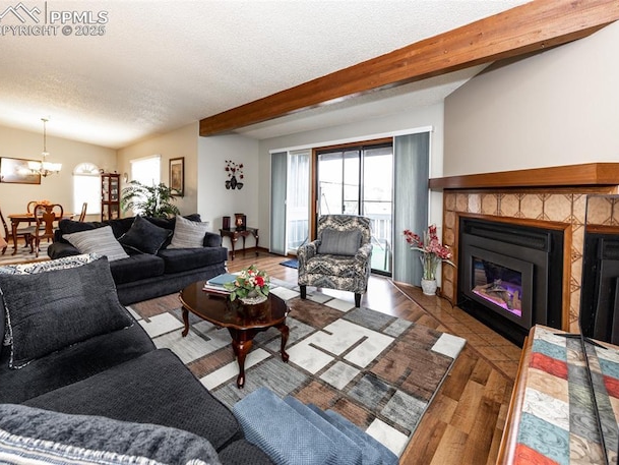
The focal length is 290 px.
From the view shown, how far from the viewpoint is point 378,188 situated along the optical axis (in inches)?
177

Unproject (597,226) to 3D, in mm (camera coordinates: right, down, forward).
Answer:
(1149, -24, 1155)

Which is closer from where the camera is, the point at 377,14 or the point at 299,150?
the point at 377,14

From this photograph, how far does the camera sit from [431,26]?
7.15ft

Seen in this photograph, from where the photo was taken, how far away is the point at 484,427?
153 cm

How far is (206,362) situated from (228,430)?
124 cm

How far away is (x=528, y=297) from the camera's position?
2331mm

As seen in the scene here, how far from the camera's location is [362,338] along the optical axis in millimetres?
2459

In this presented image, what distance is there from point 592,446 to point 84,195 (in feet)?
31.5

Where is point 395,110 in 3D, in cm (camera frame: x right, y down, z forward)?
(120, -170, 399)

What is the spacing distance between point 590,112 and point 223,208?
5092 mm

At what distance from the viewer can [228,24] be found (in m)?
2.22

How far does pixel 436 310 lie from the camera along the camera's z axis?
3127 millimetres

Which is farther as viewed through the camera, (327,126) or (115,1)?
(327,126)

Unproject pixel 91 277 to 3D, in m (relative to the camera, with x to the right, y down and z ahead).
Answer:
(-1.23, 0.25, 1.60)

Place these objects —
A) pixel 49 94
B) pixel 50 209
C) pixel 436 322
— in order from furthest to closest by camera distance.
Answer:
pixel 50 209 → pixel 49 94 → pixel 436 322

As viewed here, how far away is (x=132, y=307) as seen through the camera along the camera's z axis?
9.91 feet

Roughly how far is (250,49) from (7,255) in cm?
599

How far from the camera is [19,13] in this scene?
7.21 feet

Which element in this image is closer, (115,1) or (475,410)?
(475,410)

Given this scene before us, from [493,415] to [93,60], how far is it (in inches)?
175

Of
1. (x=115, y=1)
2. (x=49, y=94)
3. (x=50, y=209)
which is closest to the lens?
(x=115, y=1)

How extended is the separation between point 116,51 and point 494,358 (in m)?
4.23
